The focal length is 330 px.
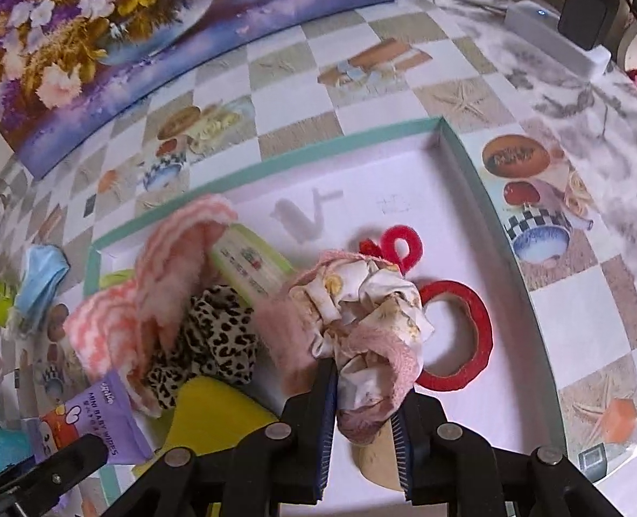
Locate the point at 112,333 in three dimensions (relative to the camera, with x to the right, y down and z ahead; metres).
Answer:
(-0.130, 0.043, 0.173)

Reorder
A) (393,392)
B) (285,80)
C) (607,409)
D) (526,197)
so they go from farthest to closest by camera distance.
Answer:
(285,80)
(526,197)
(607,409)
(393,392)

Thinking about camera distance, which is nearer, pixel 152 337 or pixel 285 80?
pixel 152 337

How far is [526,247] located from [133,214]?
31.9 centimetres

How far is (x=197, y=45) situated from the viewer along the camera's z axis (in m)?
0.32

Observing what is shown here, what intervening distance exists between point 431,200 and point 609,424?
7.37 inches

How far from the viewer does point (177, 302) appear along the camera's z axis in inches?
6.45

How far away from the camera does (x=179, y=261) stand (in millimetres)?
177

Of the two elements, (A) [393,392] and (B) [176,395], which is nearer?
(A) [393,392]

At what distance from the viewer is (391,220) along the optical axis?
20.2 centimetres

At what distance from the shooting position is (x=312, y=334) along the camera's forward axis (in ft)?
0.36

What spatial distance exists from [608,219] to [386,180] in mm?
163

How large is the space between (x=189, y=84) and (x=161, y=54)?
65 millimetres

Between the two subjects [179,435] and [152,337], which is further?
[152,337]

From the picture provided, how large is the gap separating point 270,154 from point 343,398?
204mm

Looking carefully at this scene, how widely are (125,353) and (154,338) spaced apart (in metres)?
0.03

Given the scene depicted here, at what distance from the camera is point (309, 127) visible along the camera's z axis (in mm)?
251

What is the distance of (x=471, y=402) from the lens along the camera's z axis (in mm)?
152

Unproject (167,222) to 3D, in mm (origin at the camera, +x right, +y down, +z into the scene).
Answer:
(-94, -23, 190)

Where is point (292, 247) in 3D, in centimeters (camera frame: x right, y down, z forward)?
(-1.7, -0.7, 21.3)

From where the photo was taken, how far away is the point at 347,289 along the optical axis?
0.12 meters

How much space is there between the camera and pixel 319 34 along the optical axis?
30.1 cm

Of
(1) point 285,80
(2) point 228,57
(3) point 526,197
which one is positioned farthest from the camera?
(2) point 228,57
